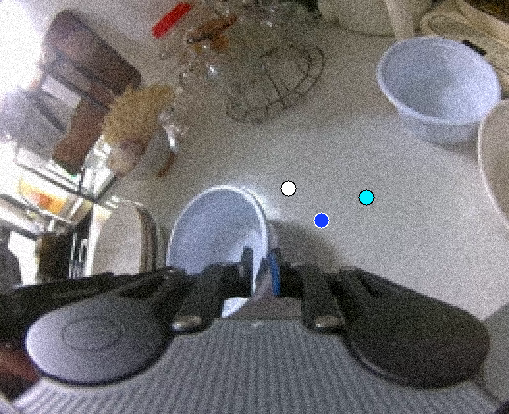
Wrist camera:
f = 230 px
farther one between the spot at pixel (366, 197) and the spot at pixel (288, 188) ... the spot at pixel (288, 188)
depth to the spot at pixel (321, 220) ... 19.7 cm
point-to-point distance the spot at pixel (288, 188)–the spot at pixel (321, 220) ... 4.9 cm
